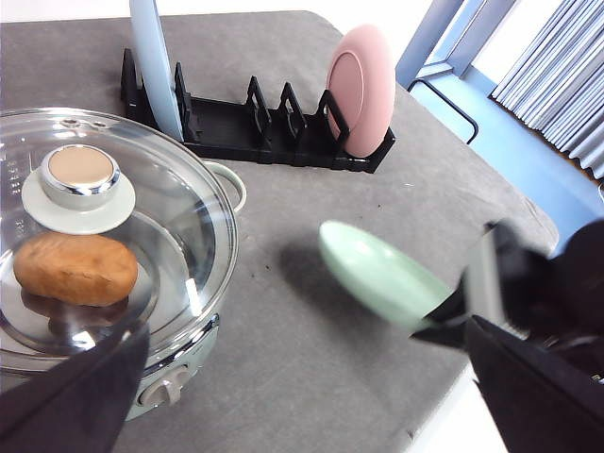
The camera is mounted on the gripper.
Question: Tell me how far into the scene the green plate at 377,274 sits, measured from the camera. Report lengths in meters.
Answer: 0.510 m

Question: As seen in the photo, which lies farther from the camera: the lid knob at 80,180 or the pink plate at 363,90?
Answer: The pink plate

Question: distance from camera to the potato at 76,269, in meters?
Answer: 0.344 m

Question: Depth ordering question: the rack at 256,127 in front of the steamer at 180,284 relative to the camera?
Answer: No

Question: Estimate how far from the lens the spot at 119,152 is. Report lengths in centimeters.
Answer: 40.6 cm

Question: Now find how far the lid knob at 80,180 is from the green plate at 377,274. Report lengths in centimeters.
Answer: 33.3 cm

